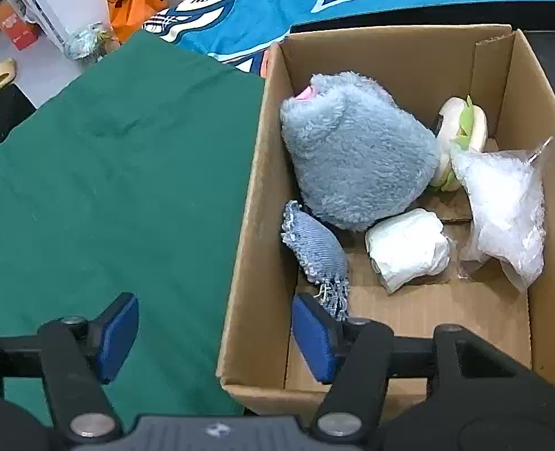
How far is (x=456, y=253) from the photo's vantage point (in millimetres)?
227

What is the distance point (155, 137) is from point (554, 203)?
317 mm

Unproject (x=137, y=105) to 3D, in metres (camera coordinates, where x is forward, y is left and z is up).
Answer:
(0.391, 0.137, 0.120)

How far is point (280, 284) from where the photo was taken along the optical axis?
0.652ft

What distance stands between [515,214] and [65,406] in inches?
7.30

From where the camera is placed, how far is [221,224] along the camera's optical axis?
296 millimetres

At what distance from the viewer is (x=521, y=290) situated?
0.17 m

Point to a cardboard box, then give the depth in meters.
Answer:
[251, 219], 0.168 meters

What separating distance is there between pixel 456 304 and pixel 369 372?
0.15 metres

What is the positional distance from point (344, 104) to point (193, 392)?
0.600 ft

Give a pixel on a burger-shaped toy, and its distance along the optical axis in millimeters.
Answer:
[463,128], 216 millimeters

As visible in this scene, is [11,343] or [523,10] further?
[523,10]

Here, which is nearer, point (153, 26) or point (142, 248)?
point (142, 248)

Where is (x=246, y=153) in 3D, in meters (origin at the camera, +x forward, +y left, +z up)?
(0.324, 0.024, 0.056)

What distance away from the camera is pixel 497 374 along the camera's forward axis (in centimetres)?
8.0

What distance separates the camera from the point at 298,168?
0.706 ft

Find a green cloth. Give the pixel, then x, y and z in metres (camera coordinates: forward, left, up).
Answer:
(52,191), at (0.359, 0.213, 0.031)

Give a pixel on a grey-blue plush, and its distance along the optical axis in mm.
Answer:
(352,151), 202 mm

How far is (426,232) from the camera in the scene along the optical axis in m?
0.21

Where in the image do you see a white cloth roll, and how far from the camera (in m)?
[409, 249], 0.208 m

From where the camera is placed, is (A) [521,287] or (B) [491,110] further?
(B) [491,110]

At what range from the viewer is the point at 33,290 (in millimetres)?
307

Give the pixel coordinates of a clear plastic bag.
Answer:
(505, 202)
